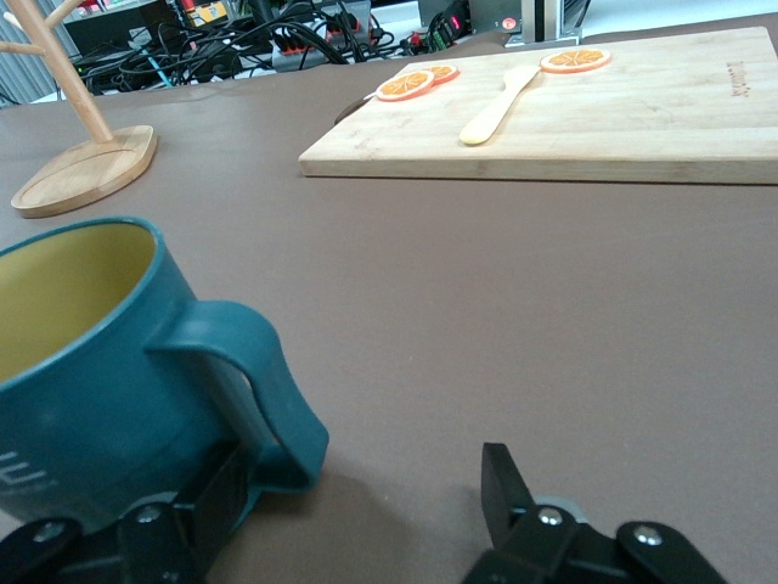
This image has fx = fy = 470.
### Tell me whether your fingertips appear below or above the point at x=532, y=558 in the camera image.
Above

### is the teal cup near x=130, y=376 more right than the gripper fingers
No

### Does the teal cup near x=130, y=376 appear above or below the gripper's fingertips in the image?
Above

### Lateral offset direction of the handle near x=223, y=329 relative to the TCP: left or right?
Left

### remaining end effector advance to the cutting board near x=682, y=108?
16.0 cm

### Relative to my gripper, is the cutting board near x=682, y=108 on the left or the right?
Right

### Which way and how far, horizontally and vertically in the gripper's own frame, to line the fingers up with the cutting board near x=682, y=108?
20.1 cm to the right; 17.3 cm up

